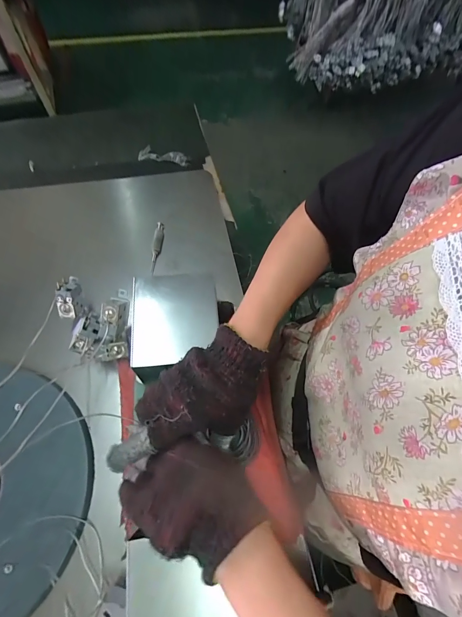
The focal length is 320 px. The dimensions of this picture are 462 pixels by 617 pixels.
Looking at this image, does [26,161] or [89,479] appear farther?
[26,161]

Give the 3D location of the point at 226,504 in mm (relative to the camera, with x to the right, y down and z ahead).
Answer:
(-4, 170, 274)

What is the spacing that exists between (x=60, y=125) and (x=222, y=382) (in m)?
0.900

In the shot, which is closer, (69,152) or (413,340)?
(413,340)

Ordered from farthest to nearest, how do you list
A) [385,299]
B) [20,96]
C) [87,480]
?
[20,96] → [87,480] → [385,299]

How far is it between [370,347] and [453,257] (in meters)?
0.081

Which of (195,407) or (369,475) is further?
(195,407)

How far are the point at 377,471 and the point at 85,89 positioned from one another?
183.2 cm

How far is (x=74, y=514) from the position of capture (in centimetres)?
37.8

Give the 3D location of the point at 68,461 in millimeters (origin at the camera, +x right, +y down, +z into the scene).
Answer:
(-211, 199, 409)

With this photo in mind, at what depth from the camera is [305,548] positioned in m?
0.386

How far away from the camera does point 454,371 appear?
0.626 feet

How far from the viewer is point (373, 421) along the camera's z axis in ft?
0.737

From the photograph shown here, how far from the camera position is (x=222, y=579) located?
25.1 centimetres

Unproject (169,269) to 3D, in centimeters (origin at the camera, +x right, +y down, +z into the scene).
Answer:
(-10.8, -6.8, 55.2)

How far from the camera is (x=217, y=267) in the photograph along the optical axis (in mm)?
539

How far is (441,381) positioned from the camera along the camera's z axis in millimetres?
197

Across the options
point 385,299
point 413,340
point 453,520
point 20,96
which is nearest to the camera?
point 453,520

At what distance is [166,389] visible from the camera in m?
0.319

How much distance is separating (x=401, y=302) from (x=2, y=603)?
0.502 meters

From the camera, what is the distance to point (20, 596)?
346 millimetres

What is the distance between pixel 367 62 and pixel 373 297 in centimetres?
265.9

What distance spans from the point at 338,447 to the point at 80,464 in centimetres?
32.5
